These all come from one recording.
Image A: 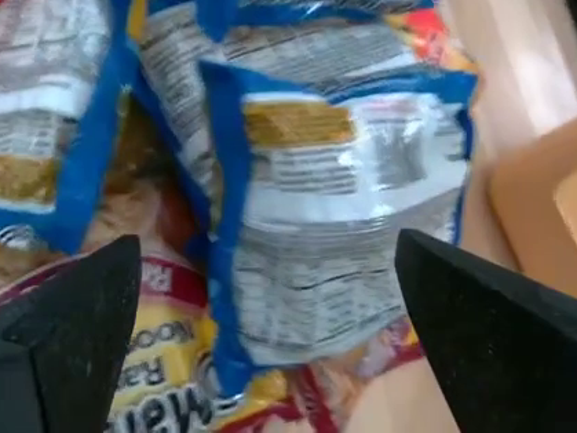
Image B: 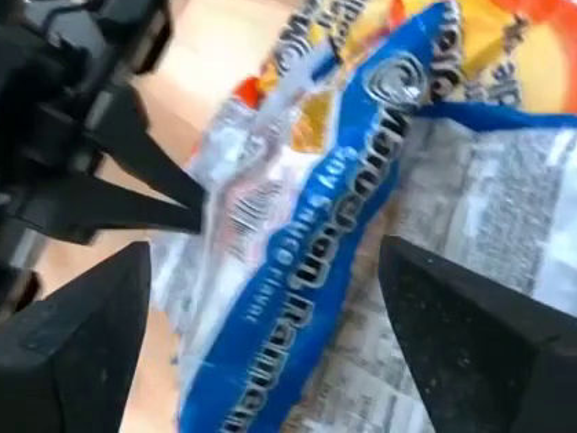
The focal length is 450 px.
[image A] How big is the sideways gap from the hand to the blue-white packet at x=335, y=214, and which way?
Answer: right 2.4 centimetres
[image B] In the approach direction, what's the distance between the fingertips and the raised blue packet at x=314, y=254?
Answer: 3.4 centimetres
